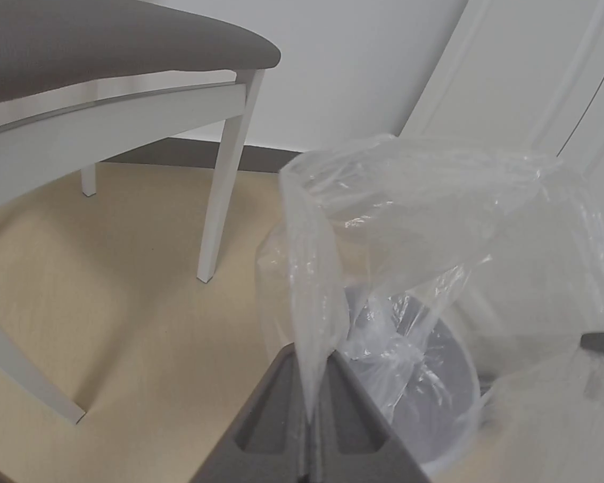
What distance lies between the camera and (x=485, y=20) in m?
0.453

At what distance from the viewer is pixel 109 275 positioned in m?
0.459

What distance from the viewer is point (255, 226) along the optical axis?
70.3 cm

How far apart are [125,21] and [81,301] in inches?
18.47

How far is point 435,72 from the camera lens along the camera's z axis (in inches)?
23.81

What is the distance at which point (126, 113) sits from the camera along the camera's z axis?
0.502 feet

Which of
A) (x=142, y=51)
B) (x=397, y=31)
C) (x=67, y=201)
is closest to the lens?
(x=142, y=51)

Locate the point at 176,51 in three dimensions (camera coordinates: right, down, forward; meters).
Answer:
(-0.082, -0.120, 0.142)

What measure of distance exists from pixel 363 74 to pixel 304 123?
10.04 inches

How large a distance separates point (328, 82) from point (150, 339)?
0.808 m

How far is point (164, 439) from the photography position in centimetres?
32.5

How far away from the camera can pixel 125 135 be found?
0.168 meters

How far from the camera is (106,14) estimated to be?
0.102m

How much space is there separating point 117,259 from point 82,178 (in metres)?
0.240

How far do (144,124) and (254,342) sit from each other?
1.354 feet

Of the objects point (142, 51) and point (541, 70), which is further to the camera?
point (541, 70)

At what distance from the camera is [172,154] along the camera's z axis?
74.7 cm

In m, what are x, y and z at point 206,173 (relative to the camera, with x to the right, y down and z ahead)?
(-0.292, -0.202, 0.791)

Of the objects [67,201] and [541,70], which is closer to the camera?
[541,70]

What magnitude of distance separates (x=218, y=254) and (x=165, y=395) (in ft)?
1.014

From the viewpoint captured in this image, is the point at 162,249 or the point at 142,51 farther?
the point at 162,249

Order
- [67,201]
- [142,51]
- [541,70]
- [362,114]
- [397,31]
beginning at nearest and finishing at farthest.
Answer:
[142,51]
[541,70]
[67,201]
[397,31]
[362,114]

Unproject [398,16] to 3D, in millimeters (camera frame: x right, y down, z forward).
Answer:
(301, -683, 647)
